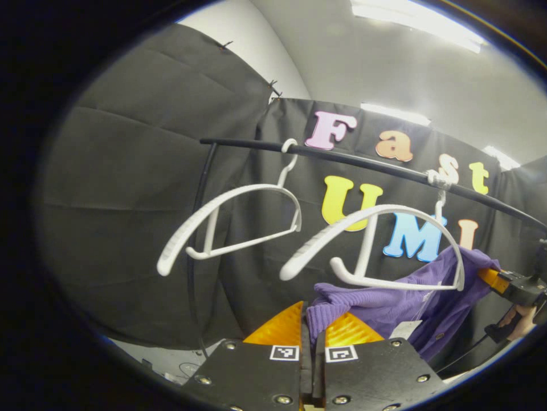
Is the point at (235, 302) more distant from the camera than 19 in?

yep

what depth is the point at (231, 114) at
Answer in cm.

93.3

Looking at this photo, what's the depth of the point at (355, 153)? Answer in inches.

38.2

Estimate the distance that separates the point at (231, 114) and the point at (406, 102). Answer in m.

2.706

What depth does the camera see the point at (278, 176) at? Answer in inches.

41.0

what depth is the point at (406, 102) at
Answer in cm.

181.6

